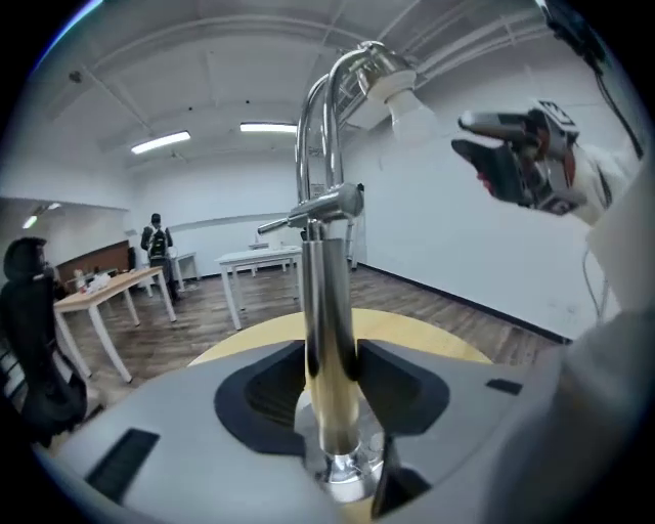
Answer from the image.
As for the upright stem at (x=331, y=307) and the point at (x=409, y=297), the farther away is the point at (x=409, y=297).
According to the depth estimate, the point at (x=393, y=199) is 2.53 meters from the camera.
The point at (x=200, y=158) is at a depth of 2.76 meters.
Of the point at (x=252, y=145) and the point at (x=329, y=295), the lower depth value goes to the point at (x=329, y=295).
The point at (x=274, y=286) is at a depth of 2.74 meters.
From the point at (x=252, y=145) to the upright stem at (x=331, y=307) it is 4.57 meters.
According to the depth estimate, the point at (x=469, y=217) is 1.44 meters from the camera.
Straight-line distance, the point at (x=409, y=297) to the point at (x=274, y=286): 2.26 meters.
